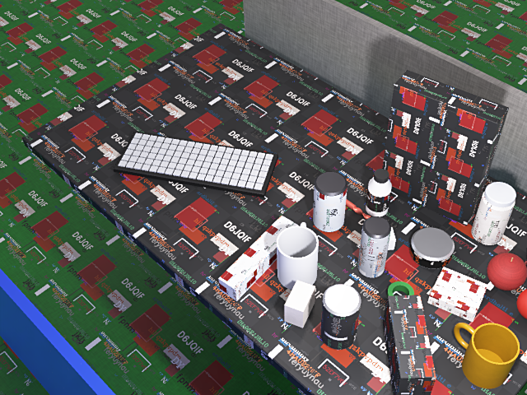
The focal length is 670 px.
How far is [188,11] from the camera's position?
3078 millimetres

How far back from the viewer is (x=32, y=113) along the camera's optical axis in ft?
8.64

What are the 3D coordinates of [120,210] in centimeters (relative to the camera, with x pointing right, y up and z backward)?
(-31.3, -2.8, -146.5)

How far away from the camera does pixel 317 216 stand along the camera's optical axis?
1380 mm

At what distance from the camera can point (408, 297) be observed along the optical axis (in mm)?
1185

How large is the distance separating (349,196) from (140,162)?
1.584 ft

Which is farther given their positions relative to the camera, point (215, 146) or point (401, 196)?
point (215, 146)

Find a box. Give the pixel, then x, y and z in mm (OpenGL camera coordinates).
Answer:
(440,145), at (345, 102, -1301)

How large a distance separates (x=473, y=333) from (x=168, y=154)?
786 millimetres

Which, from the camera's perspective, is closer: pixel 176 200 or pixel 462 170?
pixel 462 170

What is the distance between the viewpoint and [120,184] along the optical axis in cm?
151.6

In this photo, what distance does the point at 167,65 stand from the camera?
180.6 centimetres

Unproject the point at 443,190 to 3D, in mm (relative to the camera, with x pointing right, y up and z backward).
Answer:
(370, 14, -1376)

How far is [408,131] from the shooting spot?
132.8cm

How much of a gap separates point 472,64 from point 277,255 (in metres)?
1.82

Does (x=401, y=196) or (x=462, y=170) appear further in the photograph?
(x=401, y=196)

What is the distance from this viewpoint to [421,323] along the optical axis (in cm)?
114.9

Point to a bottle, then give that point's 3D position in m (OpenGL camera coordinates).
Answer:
(379, 193), at (0.238, 0.008, -1.375)

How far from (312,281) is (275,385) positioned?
0.64m
